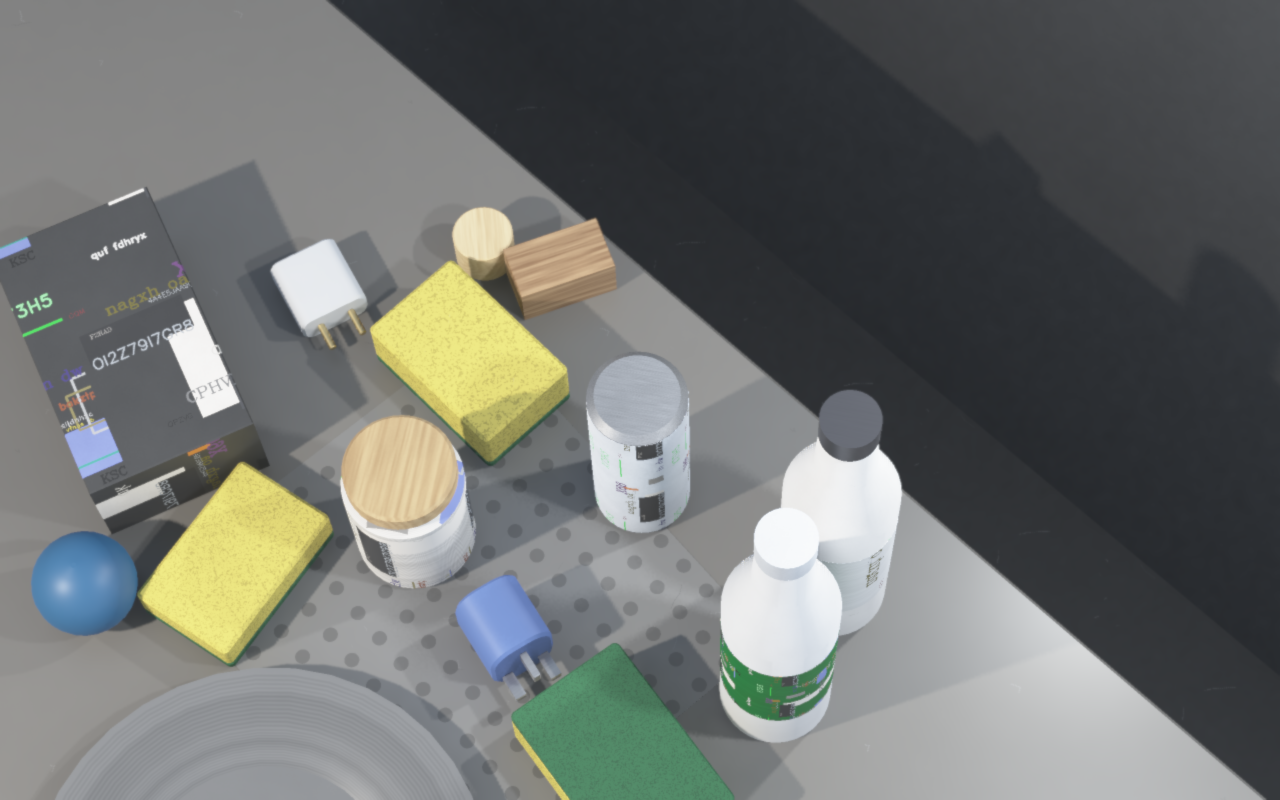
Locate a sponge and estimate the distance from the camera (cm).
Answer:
(236, 564), 148.8 cm

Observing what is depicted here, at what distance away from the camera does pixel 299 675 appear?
1.47 m

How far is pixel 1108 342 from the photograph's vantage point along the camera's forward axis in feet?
6.46

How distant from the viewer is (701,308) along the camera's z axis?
2.31m

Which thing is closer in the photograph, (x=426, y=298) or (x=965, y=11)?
(x=426, y=298)

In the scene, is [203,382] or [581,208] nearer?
[203,382]

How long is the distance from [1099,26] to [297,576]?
0.59 m

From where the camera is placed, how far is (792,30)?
78.28 inches

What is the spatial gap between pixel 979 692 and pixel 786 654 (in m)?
0.18

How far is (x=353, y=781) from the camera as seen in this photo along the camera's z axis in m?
1.46

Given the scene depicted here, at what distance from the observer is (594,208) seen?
7.716ft

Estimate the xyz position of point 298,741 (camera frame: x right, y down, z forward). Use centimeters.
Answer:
(-18.3, 18.3, 146.6)

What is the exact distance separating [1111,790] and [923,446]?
820 millimetres

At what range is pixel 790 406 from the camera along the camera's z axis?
154.8cm

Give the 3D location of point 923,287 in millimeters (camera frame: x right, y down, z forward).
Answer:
(223, -88, 2145)

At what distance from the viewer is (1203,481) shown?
201.7 centimetres

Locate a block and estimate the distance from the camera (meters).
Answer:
[560,269], 1.550 meters

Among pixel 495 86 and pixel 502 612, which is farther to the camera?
pixel 495 86

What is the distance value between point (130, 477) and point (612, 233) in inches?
36.32
